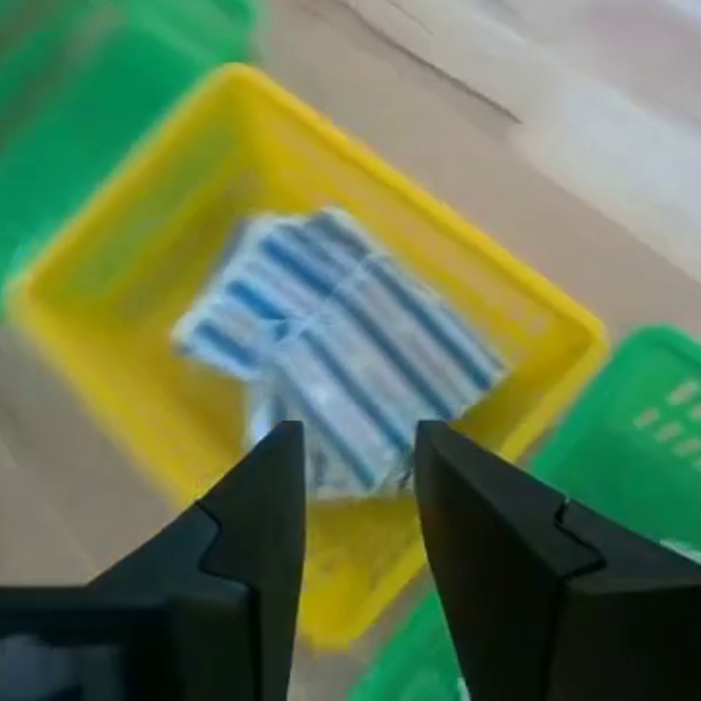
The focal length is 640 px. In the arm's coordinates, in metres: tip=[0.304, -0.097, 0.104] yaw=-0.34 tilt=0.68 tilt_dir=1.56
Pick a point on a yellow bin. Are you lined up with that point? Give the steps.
Yellow bin: at (246, 154)
Going straight down, the gripper lands at: (432, 490)
Offset right in the picture ~ -0.061 m
Offset up in the picture ~ 0.122 m
Picture right, in the arm's axes = (cos(yaw), sin(yaw)) = (cos(-0.34), sin(-0.34)) = (0.943, -0.333)
Picture up, in the arm's axes = (-sin(yaw), cos(yaw)) = (0.333, 0.943)
Move = offset right * picture right + offset up * picture up = -0.061 * (0.943, -0.333) + 0.122 * (0.333, 0.943) = (-0.017, 0.135) m
Target = tip + move = (0.304, -0.097) + (-0.017, 0.135) = (0.287, 0.038) m
Length of the move = sqrt((-0.017)**2 + 0.135**2) = 0.136 m
Lined up (within 0.02 m)? 0.136 >= 0.02, so no
